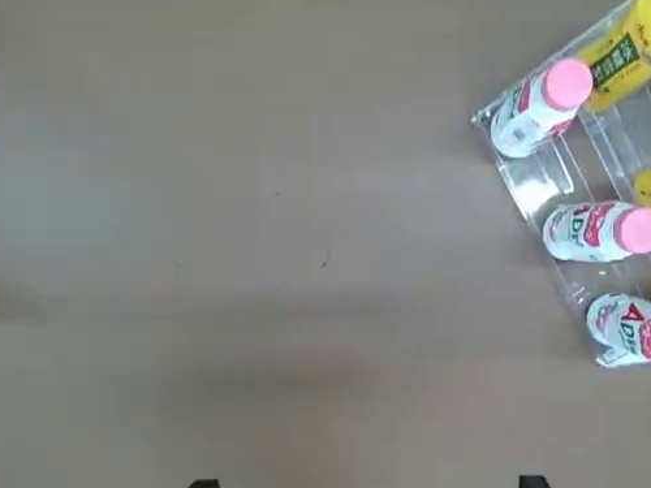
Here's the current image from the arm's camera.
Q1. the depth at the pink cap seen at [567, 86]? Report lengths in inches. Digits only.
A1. 16.4

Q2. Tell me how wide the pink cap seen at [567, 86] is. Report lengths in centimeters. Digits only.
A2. 4.0

